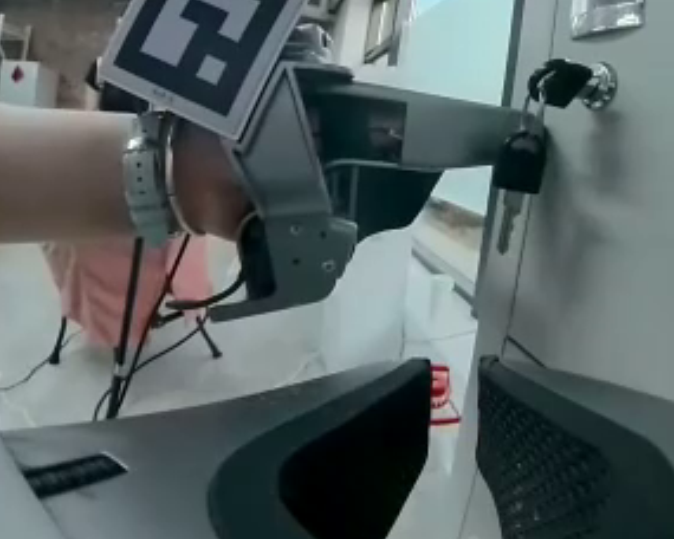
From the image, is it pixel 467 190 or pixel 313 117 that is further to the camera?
pixel 467 190

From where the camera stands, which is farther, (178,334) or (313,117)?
(178,334)

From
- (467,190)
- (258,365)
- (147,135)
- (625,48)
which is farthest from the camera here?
(258,365)

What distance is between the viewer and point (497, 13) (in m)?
1.15

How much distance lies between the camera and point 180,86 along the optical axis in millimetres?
113

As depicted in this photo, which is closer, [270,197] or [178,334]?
[270,197]

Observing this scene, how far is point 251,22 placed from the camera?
107mm

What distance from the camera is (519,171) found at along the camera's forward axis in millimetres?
132

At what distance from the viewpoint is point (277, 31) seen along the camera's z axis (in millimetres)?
107

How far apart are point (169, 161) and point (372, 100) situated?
0.09 m

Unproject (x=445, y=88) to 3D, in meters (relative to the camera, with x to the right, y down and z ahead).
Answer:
(0.534, -0.943, 1.649)

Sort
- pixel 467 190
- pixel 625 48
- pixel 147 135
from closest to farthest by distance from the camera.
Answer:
pixel 625 48
pixel 147 135
pixel 467 190

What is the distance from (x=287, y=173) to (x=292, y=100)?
26 millimetres

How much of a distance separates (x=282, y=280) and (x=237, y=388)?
5.105 feet

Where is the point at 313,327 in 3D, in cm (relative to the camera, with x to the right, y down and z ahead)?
(-13.0, 31.2, 204.1)

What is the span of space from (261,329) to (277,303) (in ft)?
6.14

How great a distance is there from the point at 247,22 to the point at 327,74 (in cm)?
3.3

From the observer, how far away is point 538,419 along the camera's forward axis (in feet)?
0.25

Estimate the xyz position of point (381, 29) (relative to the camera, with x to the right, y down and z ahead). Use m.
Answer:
(0.298, -2.206, 2.854)

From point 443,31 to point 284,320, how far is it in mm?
1858

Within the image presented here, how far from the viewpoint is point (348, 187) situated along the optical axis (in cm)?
16.8

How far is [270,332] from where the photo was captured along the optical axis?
1.97 metres

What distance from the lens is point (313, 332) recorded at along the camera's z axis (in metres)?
2.01
